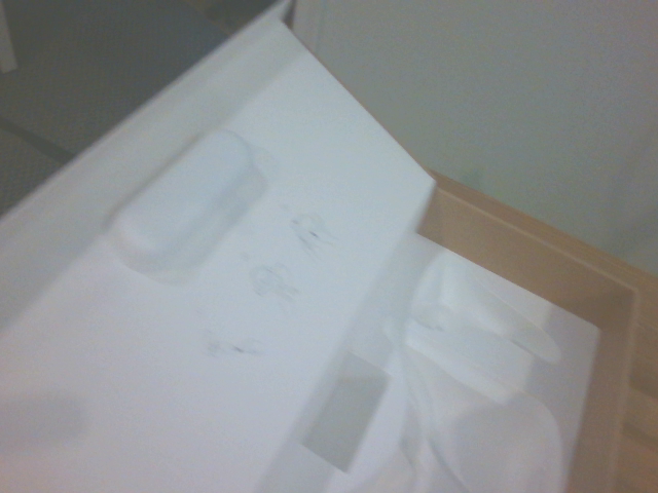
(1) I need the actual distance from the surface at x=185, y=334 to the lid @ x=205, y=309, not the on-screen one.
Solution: Roughly 0.020 m in a straight line.
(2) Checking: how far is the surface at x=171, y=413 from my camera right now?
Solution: It's about 0.357 m away.
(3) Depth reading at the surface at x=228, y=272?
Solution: Roughly 0.399 m.
